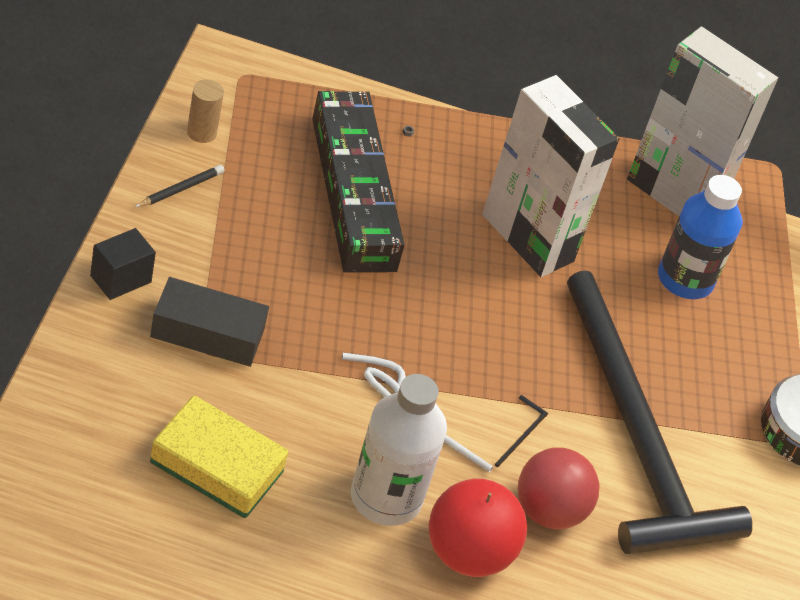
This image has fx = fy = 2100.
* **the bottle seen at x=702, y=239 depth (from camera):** 1.87 m.
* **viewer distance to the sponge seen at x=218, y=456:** 1.67 m.
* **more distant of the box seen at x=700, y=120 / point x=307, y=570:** The box seen at x=700, y=120.
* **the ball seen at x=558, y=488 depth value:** 1.68 m.
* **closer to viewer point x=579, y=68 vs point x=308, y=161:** Point x=308, y=161.
